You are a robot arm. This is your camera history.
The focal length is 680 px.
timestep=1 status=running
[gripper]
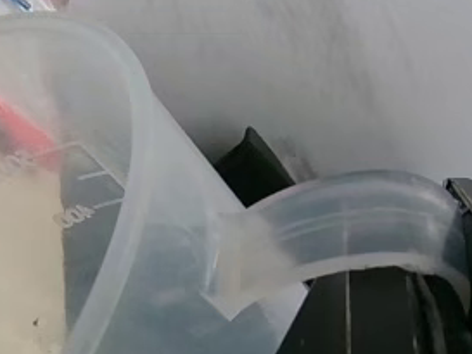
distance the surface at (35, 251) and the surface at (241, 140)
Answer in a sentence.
The 3D distance between the surface at (35, 251) and the surface at (241, 140) comes to 62.3 cm.
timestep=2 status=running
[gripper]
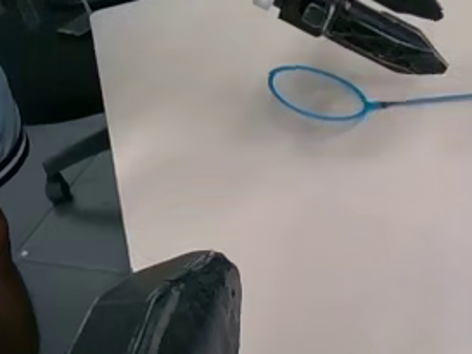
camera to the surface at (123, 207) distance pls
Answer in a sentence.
Relative to the camera, the surface at (123, 207) sits at a depth of 46.7 cm.
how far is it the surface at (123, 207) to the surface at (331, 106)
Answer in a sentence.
From the surface at (123, 207) to the surface at (331, 106) it is 16.2 cm.
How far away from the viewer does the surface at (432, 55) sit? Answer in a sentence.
In this image, the depth of the surface at (432, 55) is roughly 39.9 cm.
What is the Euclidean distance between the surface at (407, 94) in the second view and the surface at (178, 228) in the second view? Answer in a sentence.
The Euclidean distance from the surface at (407, 94) in the second view to the surface at (178, 228) in the second view measures 19.0 cm.
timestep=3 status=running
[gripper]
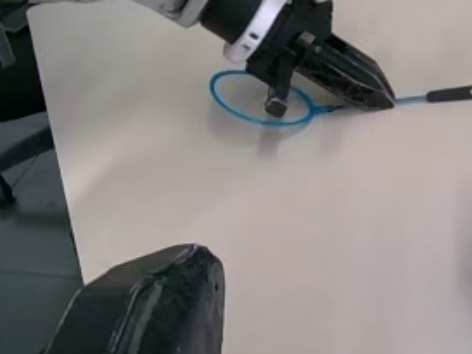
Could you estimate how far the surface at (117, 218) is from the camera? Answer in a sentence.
The camera is separated from the surface at (117, 218) by 44.3 cm.
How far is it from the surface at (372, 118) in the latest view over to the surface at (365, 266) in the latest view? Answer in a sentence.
The surface at (372, 118) in the latest view and the surface at (365, 266) in the latest view sit about 14.0 cm from each other.
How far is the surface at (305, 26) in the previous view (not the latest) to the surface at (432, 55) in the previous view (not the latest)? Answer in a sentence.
As the crow flies, the surface at (305, 26) in the previous view (not the latest) to the surface at (432, 55) in the previous view (not the latest) is 8.0 cm.
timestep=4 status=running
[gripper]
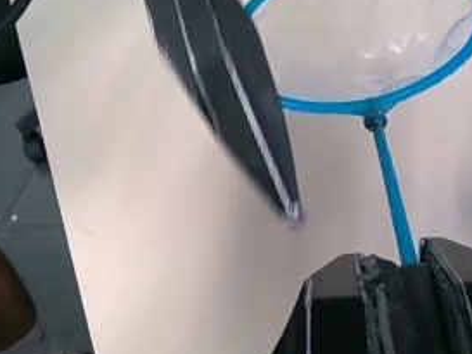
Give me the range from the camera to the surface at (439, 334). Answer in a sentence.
The range from the camera to the surface at (439, 334) is 6.8 cm.
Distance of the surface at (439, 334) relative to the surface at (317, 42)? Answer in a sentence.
The actual distance between the surface at (317, 42) and the surface at (439, 334) is close to 13.2 cm.
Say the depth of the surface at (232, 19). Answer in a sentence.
Looking through the camera, the surface at (232, 19) is about 12.6 cm away.
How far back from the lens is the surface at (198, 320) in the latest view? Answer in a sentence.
The range from the camera to the surface at (198, 320) in the latest view is 33.5 cm.
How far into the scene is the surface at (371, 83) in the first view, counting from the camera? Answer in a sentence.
From the lens, the surface at (371, 83) in the first view is about 82.3 cm away.
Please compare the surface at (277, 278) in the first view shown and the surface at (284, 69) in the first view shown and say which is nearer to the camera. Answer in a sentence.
Of the surface at (284, 69) in the first view shown and the surface at (277, 278) in the first view shown, the one nearer the lens is the surface at (277, 278) in the first view shown.
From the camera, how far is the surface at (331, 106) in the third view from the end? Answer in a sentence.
The distance between the lens and the surface at (331, 106) in the third view from the end is 49.6 cm.
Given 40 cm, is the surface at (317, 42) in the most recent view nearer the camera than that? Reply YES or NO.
YES
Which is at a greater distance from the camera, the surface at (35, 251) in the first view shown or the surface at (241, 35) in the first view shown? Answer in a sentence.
Of the surface at (35, 251) in the first view shown and the surface at (241, 35) in the first view shown, the one with the larger depth is the surface at (241, 35) in the first view shown.
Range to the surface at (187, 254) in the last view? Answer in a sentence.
The camera's distance to the surface at (187, 254) in the last view comes out to 36.7 cm.
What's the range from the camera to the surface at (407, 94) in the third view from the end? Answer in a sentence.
In camera coordinates, the surface at (407, 94) in the third view from the end has a depth of 48.6 cm.
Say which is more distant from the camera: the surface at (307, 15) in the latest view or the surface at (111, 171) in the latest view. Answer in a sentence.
In terms of distance to the camera, between the surface at (307, 15) in the latest view and the surface at (111, 171) in the latest view the larger belongs to the surface at (111, 171) in the latest view.
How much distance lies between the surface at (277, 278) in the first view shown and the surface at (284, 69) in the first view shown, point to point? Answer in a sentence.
The estimated distance from the surface at (284, 69) in the first view shown to the surface at (277, 278) in the first view shown is 74.4 cm.
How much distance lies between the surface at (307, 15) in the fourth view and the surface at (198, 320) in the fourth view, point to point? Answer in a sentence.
Between the surface at (307, 15) in the fourth view and the surface at (198, 320) in the fourth view, the distance is 18.6 cm.
